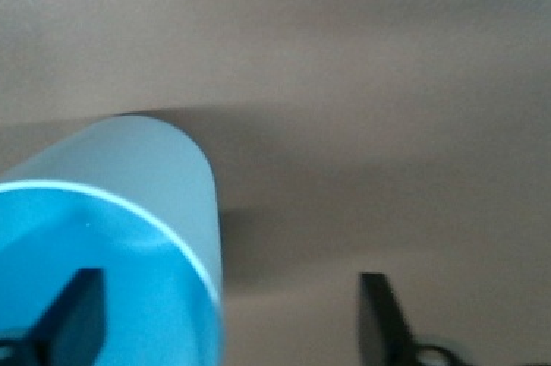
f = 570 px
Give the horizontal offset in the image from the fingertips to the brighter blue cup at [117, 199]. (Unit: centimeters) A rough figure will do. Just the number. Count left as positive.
2
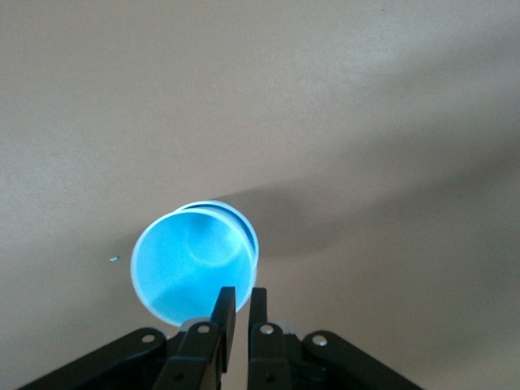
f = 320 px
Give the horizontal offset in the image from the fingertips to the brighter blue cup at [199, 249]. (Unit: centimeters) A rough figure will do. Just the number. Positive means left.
5
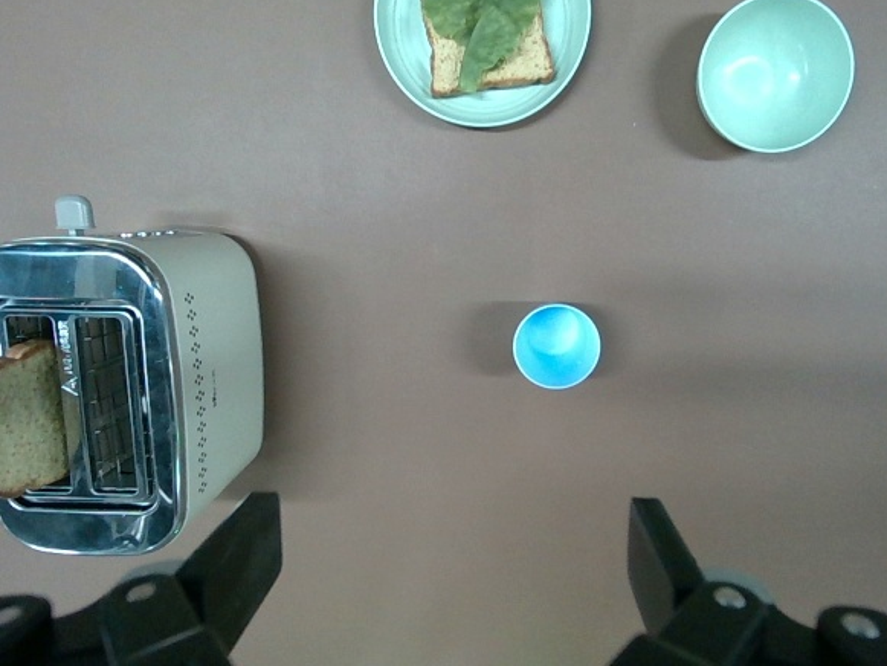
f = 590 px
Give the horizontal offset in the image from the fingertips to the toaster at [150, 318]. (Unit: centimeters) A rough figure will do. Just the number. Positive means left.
24
